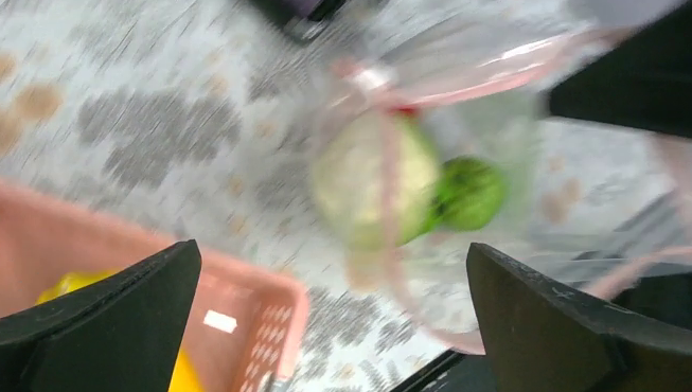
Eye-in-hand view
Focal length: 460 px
distance camera the surface at (226, 369)
(A) 52.8 cm (B) 36.3 cm (C) 76.6 cm (D) 25.0 cm
(B)
Give the depth of the surface at (293, 213) relative to the camera.
(A) 15.0 cm (B) 41.7 cm (C) 25.1 cm
(B)
Along the viewing direction, how far away is the surface at (96, 84)?
(A) 67.4 cm (B) 37.3 cm (C) 122.0 cm
(B)
Along the camera's optical axis, how much farther is the surface at (557, 242) than the surface at (219, 172)?
(A) 7.0 cm (B) 57.2 cm (C) 14.1 cm (D) 28.4 cm
(C)
Estimate depth: the surface at (116, 23).
(A) 108.0 cm (B) 23.4 cm (C) 38.9 cm (D) 64.8 cm
(C)
Estimate the camera's range to the surface at (123, 198).
(A) 36.3 cm (B) 61.3 cm
(A)
